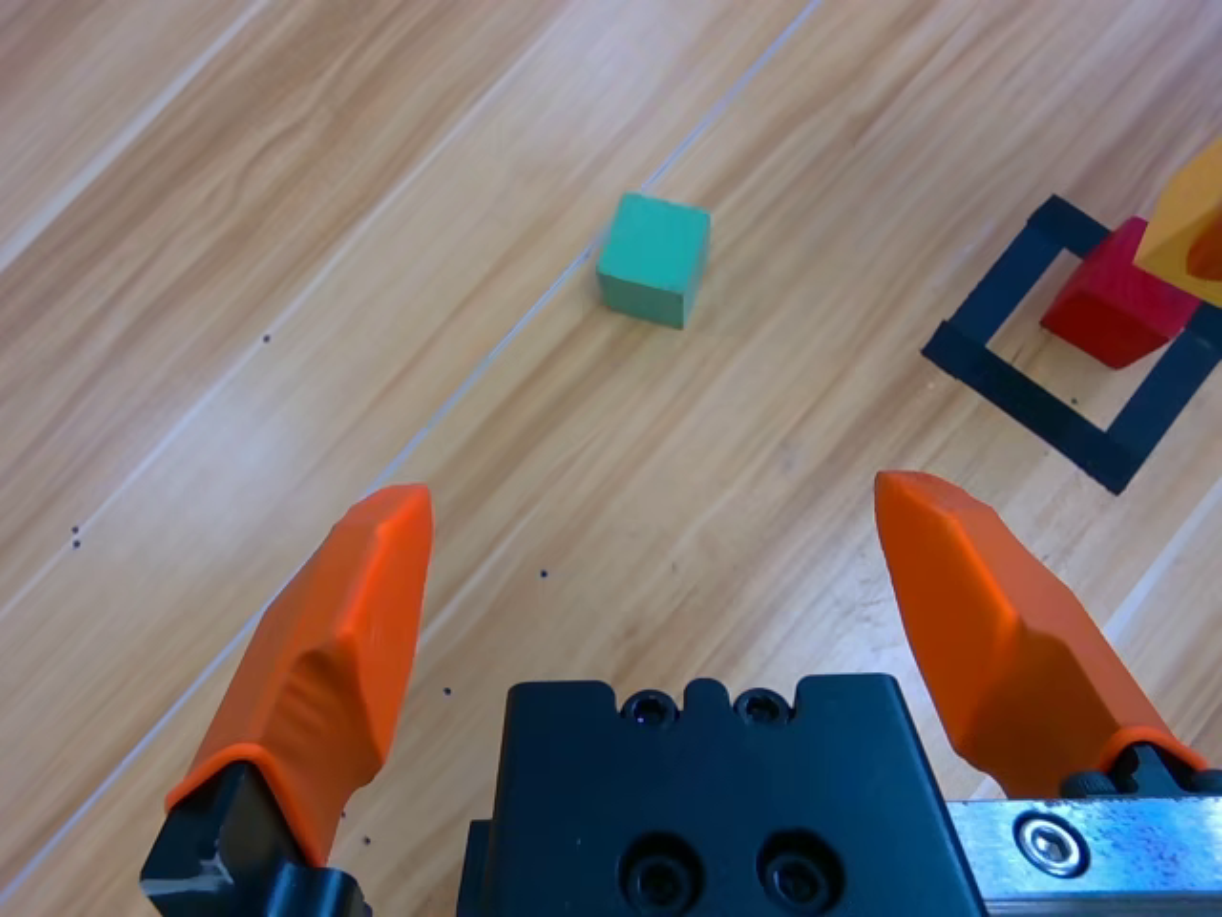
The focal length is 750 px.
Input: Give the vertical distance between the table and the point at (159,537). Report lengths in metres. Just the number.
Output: 0.000
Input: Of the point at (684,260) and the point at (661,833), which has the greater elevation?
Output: point at (661,833)
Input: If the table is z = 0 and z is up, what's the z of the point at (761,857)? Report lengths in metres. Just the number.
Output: 0.267
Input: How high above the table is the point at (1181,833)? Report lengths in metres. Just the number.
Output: 0.260
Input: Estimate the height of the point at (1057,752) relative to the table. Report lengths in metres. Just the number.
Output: 0.237
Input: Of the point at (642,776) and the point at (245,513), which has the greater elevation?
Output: point at (642,776)
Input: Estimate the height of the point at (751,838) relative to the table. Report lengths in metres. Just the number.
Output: 0.268
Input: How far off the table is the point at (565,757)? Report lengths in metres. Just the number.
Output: 0.263
